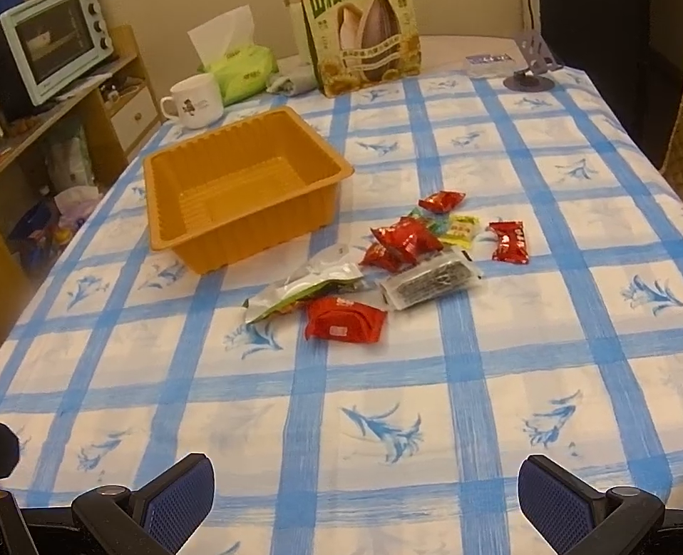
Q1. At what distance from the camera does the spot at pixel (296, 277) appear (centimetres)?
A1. Maybe 47.9 centimetres.

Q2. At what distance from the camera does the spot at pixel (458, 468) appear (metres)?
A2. Somewhere near 0.327 metres.

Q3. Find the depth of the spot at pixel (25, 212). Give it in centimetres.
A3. The spot at pixel (25, 212) sits about 148.9 centimetres away.

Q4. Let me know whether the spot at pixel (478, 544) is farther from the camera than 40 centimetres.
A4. no

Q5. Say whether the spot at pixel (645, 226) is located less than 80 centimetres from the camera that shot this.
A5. yes

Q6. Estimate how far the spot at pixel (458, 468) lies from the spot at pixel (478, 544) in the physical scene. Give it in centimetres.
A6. I get 5.6 centimetres.

